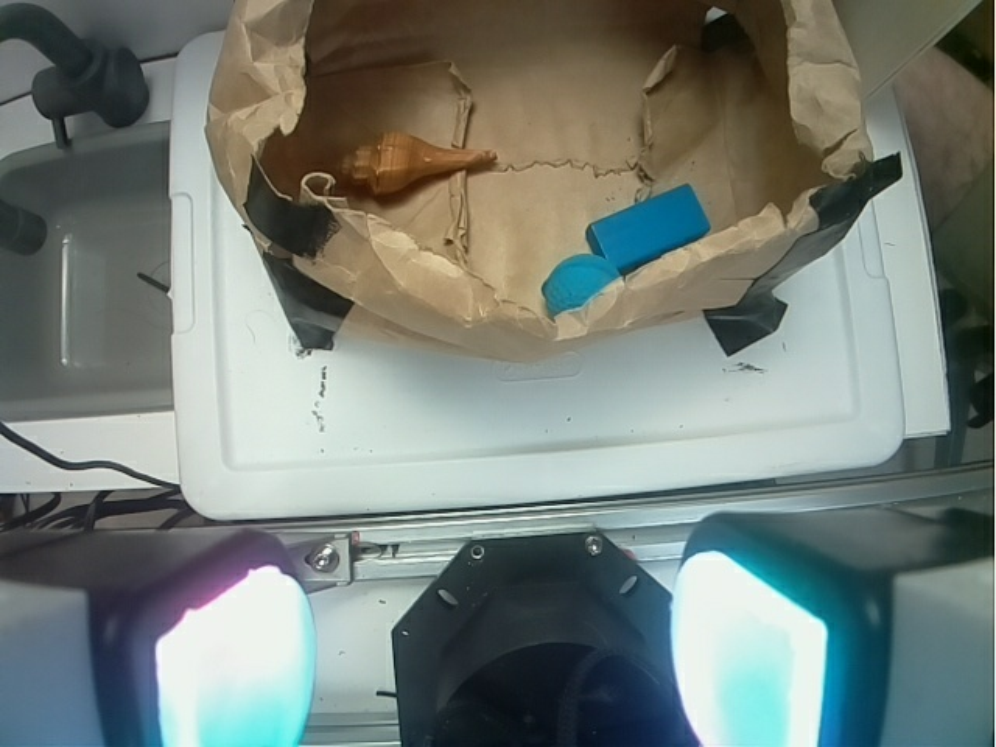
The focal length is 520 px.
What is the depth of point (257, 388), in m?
0.286
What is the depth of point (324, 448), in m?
0.283
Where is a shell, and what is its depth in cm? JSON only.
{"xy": [406, 161], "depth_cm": 26.8}
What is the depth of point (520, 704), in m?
0.195
